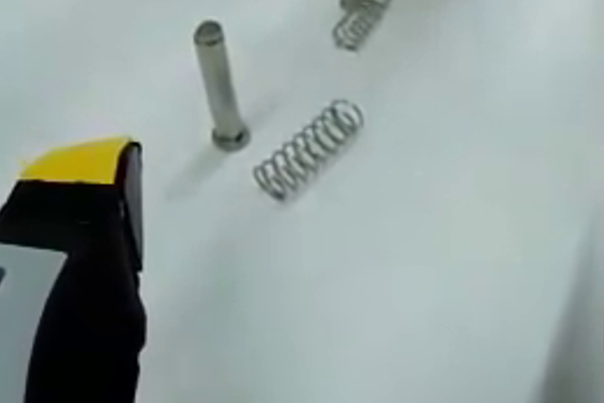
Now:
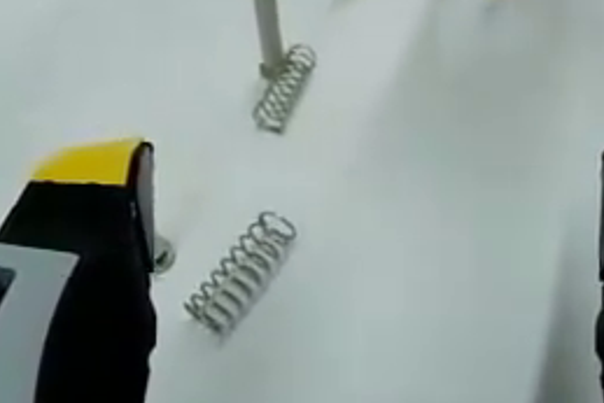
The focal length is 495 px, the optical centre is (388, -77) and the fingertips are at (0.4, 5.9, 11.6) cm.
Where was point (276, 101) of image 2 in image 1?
[352, 27]
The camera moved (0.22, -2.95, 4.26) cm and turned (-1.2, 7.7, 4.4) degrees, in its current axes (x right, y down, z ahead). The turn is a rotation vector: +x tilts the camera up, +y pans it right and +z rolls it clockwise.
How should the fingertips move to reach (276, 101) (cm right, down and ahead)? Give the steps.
Same point in image 1: (352, 27)
Lens distortion: too large to triangulate
Depth ≈ 22.8 cm
Right of the camera ≈ -5.5 cm
Down from the camera ≈ 8.7 cm
From the fingertips = (right, down, depth) − fingertips = (-5.5, 8.7, 22.8) − (0.4, 5.9, 11.6) = (-5.9, 2.8, 11.2) cm
If I closed now, would that point be between the fingertips? no
